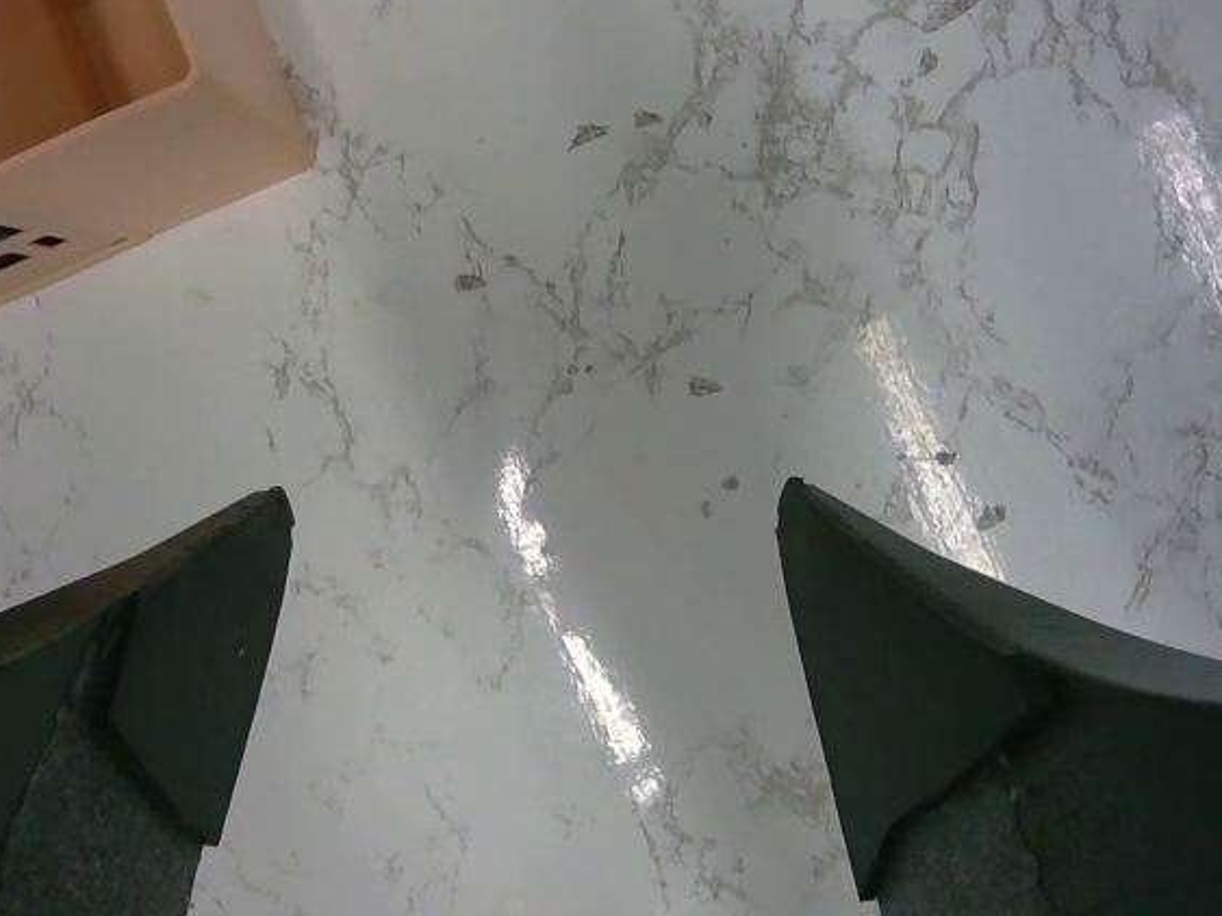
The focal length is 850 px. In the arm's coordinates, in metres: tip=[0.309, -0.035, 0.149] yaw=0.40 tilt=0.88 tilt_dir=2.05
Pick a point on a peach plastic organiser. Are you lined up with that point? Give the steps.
Peach plastic organiser: at (96, 51)
Spot straight below the gripper: (576, 452)
Gap right in the image ≈ -0.162 m
Gap up in the image ≈ 0.138 m
Image right, in the arm's axes = (cos(yaw), sin(yaw)) = (cos(0.40), sin(0.40)) = (0.921, 0.389)
Image up, in the arm's axes = (-sin(yaw), cos(yaw)) = (-0.389, 0.921)
Move = gap right · image right + gap up · image up = -0.162 · (0.921, 0.389) + 0.138 · (-0.389, 0.921) = (-0.203, 0.064) m
New position = tip + move = (0.309, -0.035) + (-0.203, 0.064) = (0.106, 0.029) m
Distance to move = √((-0.203)² + 0.064²) = 0.213 m
Lined up (within 0.02 m)? 0.213 ≥ 0.02, so no
